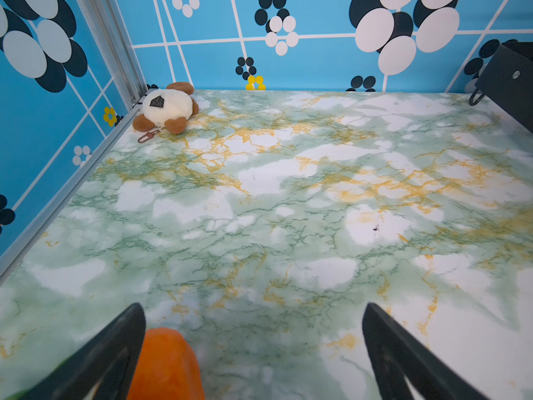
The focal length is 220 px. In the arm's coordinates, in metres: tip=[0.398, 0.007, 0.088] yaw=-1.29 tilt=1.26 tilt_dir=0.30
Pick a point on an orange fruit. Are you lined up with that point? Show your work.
Orange fruit: pixel (168, 371)
Where the gripper would land if it went straight down: (253, 357)
Offset right in the picture ≈ -0.040 m
Offset up in the picture ≈ -0.015 m
Picture right, in the arm's axes = (cos(yaw), sin(yaw)) = (cos(-1.29), sin(-1.29)) = (0.277, -0.961)
Picture up, in the arm's axes = (-sin(yaw), cos(yaw)) = (0.961, 0.277)
Move = offset right × picture right + offset up × picture up = -0.040 × (0.277, -0.961) + (-0.015) × (0.961, 0.277) = (-0.025, 0.034) m
Goal = tip + move = (0.398, 0.007) + (-0.025, 0.034) = (0.373, 0.041) m
Distance to move = √((-0.025)² + 0.034²) = 0.042 m
Lined up (within 0.02 m)? 0.042 ≥ 0.02, so no
